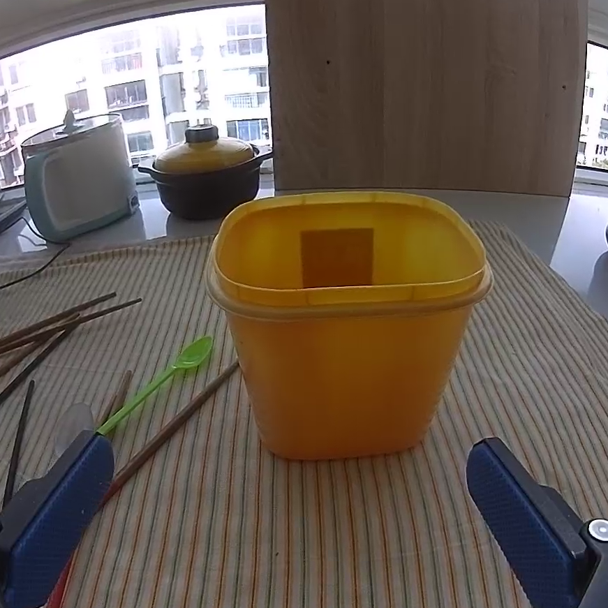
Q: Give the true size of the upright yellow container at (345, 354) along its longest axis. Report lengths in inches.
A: 6.8
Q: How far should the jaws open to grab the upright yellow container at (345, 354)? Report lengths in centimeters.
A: 11.7
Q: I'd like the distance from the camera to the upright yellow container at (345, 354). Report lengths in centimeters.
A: 20.2
